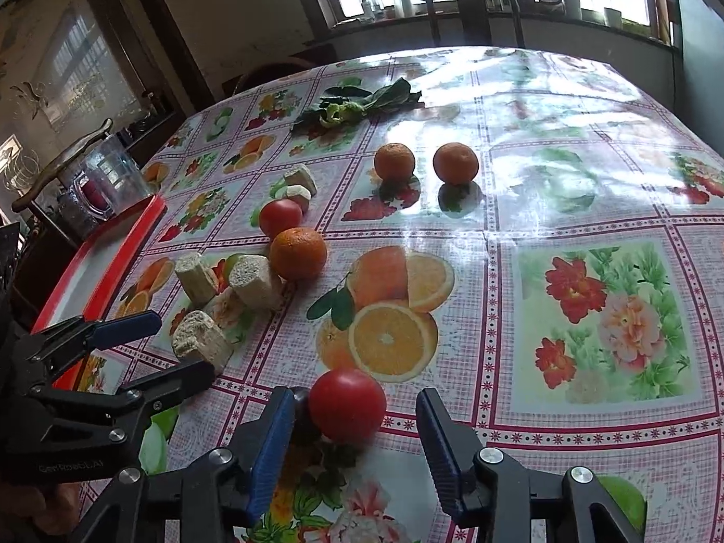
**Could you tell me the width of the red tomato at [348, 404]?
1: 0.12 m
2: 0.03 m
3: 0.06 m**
2: 0.03 m

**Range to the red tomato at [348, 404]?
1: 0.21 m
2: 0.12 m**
2: 0.12 m

